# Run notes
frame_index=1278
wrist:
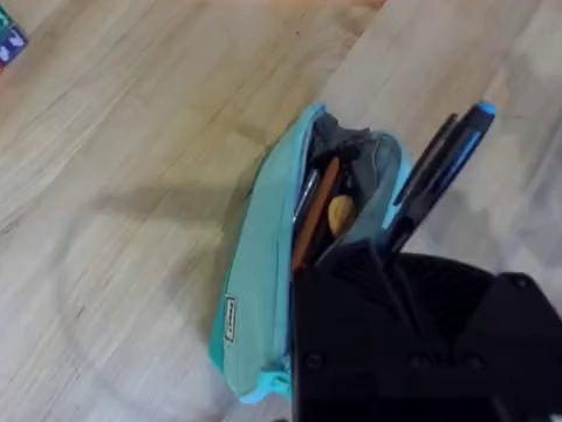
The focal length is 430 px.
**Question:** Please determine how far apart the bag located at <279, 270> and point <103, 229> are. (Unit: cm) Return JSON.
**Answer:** {"estimate_cm": 16.6}

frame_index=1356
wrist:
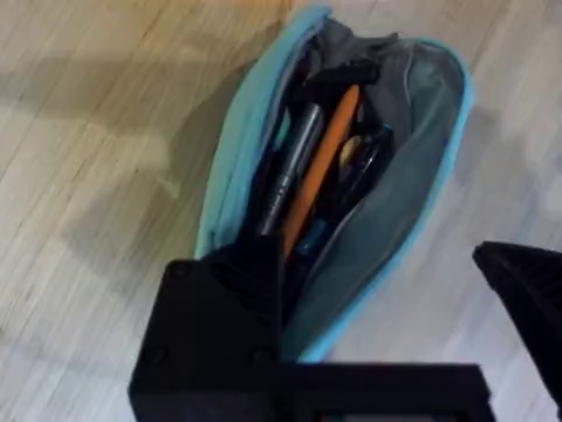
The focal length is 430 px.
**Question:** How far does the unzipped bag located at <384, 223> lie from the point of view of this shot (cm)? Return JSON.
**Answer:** {"estimate_cm": 21.7}

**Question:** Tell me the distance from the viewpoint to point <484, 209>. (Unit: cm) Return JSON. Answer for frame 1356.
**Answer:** {"estimate_cm": 32.8}

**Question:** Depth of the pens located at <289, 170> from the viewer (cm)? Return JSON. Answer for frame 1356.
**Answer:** {"estimate_cm": 24.4}

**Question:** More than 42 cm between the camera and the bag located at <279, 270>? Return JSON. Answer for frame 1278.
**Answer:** {"estimate": false}

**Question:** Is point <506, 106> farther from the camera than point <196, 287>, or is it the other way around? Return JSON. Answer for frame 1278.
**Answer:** {"estimate": "point <506, 106>"}

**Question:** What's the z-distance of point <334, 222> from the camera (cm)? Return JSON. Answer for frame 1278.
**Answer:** {"estimate_cm": 35.2}

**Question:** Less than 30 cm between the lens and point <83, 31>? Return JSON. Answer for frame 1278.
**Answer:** {"estimate": false}

